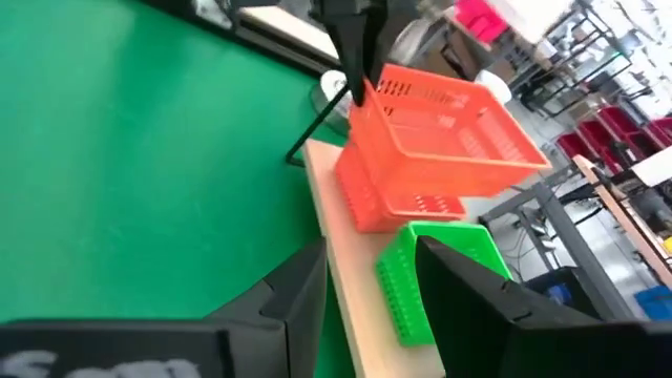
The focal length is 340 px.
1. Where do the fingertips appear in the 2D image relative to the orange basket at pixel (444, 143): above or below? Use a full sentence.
In the 2D image, the fingertips are below the orange basket at pixel (444, 143).
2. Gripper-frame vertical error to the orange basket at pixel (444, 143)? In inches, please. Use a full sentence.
In the gripper's frame, the vertical correction needed to align with the orange basket at pixel (444, 143) is 1.3 in down.
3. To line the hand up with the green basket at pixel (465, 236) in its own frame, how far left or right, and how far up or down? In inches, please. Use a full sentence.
To line the gripper up with the green basket at pixel (465, 236) in its own frame, it should move 5.4 in right and 5.0 in down.
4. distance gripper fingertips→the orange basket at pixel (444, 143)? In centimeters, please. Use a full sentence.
The orange basket at pixel (444, 143) sits 33.3 cm from the gripper's fingertips.
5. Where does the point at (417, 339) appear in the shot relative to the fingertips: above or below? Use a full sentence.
In the shot, the point at (417, 339) is below the fingertips.
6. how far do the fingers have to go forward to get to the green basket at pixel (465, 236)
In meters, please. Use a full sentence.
Along the gripper's pointing direction, the green basket at pixel (465, 236) lies ahead of the fingertips by 0.248 m.
